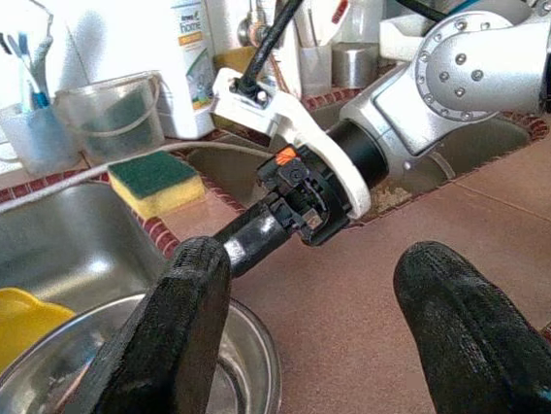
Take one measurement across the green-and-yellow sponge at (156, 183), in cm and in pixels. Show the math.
True size ≈ 8.7 cm
Edge pixels: (118, 195), (196, 172)
Size in the image = √((196 - 118)² + (195 - 172)²) = 81 px
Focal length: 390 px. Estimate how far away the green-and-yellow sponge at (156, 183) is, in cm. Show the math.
Depth = focal length · true size / size in the image = 390 · 8.7 / 81 = 41.9 cm
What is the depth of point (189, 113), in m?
0.53
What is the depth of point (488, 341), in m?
0.07
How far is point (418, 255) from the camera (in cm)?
9.7
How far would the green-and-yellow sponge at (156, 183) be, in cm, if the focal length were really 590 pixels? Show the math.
Depth = focal length · true size / size in the image = 590 · 8.7 / 81 = 63.4 cm
